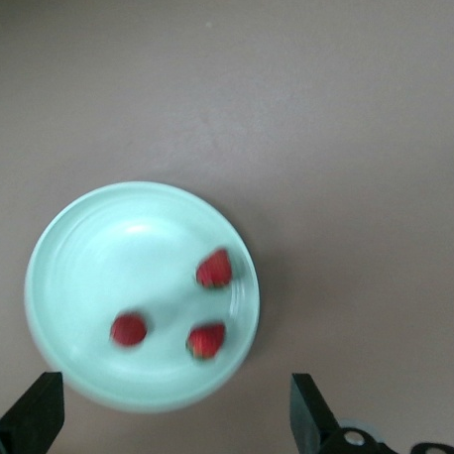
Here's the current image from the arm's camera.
the plate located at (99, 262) distance (gripper tips) = 19.9 centimeters.
